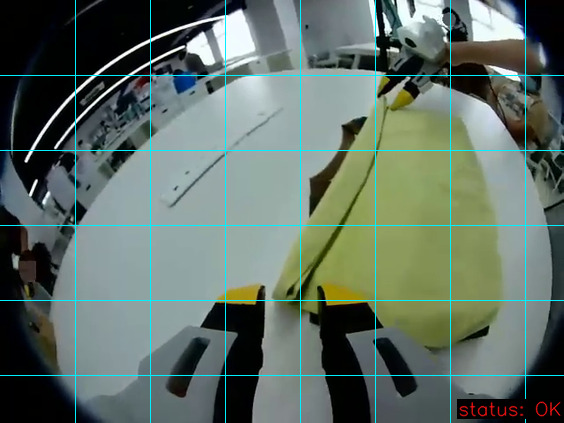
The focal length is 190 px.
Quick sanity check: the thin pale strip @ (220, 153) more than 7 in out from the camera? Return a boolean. True
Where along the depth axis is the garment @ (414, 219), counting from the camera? 5.6 in
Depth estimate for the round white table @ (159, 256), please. 7.5 in
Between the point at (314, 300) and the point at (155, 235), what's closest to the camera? The point at (314, 300)
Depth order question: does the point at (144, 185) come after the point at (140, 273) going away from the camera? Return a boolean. True
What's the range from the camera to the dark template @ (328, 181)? 7.8 in
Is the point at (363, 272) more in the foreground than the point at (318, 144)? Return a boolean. True
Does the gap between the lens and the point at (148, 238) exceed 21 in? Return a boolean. False
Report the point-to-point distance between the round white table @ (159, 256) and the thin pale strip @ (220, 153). 7.5 in
